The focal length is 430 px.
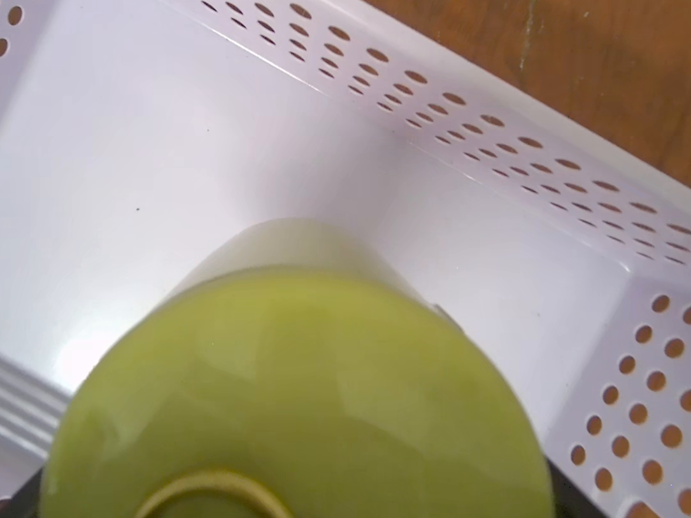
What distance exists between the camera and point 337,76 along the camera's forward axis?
175mm

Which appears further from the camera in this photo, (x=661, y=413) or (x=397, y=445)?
(x=661, y=413)

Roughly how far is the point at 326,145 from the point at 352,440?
0.16 m

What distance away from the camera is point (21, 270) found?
200mm

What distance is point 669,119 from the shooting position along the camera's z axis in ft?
0.73

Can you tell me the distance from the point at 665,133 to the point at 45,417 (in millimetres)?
337

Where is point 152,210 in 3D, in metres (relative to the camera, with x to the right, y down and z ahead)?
(-0.096, -0.022, 0.201)

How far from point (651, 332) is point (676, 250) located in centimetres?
4.8

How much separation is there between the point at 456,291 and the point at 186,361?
17.9 cm

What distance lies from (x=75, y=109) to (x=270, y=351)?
7.57 inches

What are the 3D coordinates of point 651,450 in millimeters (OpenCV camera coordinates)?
(117, 68, 191)

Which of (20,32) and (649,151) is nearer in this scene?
(20,32)

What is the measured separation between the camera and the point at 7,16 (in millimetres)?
161

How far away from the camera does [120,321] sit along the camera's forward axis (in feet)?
0.69

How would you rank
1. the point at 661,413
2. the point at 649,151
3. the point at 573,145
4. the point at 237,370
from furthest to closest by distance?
the point at 649,151
the point at 661,413
the point at 573,145
the point at 237,370

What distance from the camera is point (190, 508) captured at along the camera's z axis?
2.29 inches

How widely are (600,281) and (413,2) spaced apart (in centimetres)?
15.7

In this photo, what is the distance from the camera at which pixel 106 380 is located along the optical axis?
6.2 centimetres

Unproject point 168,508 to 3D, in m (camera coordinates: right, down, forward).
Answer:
(-0.023, 0.030, 0.057)

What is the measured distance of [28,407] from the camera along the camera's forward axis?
21.2cm

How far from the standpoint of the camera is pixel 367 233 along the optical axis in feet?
0.70

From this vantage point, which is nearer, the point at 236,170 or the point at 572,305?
the point at 236,170

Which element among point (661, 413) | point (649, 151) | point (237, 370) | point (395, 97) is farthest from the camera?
point (649, 151)
